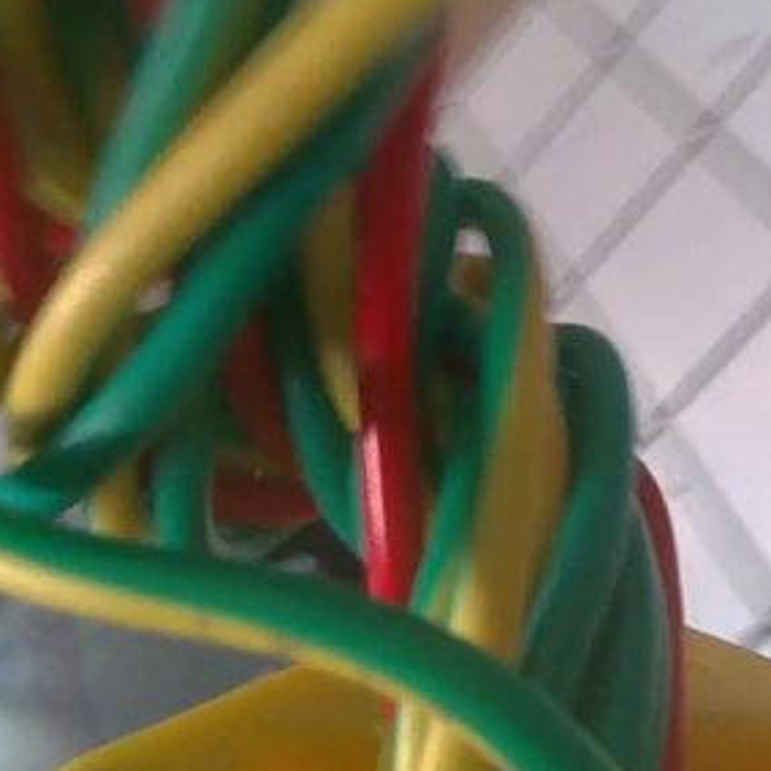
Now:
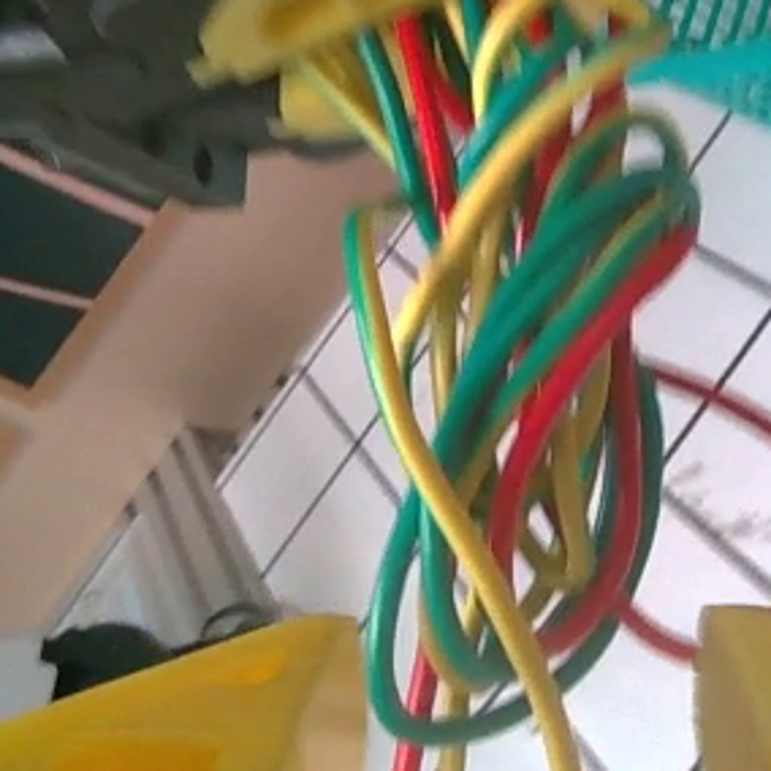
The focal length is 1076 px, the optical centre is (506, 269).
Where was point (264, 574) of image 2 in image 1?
hidden
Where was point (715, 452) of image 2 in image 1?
out of view
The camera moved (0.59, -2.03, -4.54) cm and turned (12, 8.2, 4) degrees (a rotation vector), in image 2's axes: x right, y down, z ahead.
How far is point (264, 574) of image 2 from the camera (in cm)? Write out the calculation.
In image 1: hidden, so can't triangulate
Depth ≈ 63.9 cm
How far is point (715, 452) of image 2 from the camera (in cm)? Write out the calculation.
In image 1: out of view, so can't triangulate
Depth ≈ 45.7 cm
